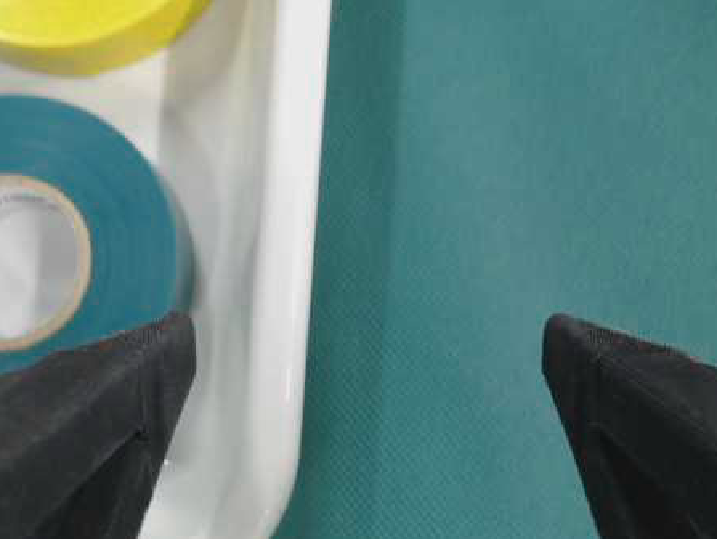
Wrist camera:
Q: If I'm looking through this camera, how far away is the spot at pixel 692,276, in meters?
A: 0.225 m
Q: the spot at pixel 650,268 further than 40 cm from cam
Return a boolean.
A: false
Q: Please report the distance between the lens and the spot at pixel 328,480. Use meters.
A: 0.219 m
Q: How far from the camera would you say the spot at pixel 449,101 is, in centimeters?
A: 23.4 cm
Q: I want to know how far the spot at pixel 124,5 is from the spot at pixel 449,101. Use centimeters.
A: 7.5 cm
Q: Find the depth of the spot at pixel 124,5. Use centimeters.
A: 21.9 cm
